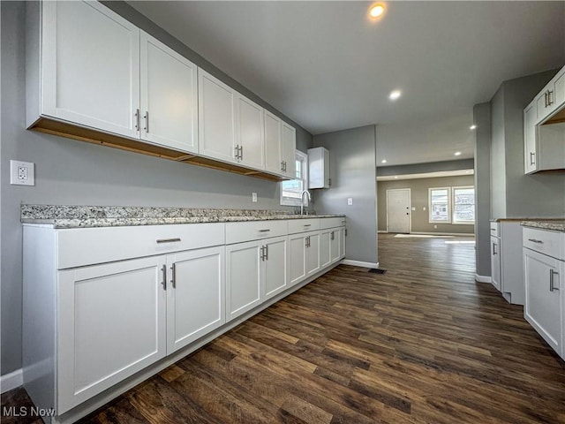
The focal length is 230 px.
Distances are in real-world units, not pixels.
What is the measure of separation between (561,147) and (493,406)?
256 centimetres

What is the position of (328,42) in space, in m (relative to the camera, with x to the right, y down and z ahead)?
(0.41, -1.51, 2.03)

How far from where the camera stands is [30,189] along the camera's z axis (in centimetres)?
124

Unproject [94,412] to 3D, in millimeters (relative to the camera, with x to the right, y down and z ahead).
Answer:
(-881, 943, 1066)

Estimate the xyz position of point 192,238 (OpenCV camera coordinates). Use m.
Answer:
(-0.57, 0.16, 1.43)

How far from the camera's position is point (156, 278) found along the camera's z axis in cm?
125

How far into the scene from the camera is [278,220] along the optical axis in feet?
7.49

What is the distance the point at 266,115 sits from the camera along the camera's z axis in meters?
2.62

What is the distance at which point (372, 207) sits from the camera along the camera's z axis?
3900mm

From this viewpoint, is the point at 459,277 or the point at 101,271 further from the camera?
the point at 459,277

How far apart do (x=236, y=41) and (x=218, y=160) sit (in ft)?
3.46

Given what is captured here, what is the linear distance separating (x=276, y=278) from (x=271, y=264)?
7.0 inches

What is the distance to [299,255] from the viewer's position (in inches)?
104

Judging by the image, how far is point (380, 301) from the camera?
239cm

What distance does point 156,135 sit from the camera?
1.55 m

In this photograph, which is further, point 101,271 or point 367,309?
point 367,309

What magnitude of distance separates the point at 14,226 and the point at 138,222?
0.66 metres

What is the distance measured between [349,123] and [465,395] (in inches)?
146

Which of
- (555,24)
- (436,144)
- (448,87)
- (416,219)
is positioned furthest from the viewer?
(416,219)

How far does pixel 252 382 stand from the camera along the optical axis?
4.14 feet

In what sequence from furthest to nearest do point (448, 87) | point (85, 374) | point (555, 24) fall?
point (448, 87) > point (555, 24) > point (85, 374)

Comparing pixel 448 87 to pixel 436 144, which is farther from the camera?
pixel 436 144

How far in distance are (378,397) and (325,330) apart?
0.68 meters
